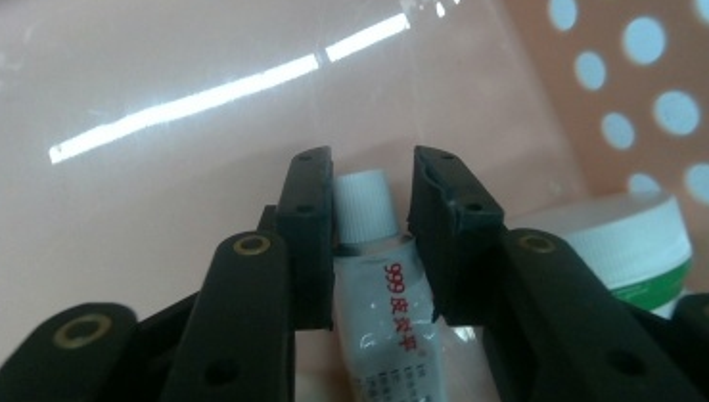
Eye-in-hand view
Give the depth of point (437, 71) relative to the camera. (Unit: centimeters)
11.3 cm.
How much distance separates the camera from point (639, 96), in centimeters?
8.5 cm.
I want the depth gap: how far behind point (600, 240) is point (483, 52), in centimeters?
3.9 cm.
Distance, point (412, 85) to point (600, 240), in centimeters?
6.1 cm.
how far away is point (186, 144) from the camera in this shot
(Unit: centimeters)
11.0 cm.
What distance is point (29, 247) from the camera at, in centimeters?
10.7 cm.
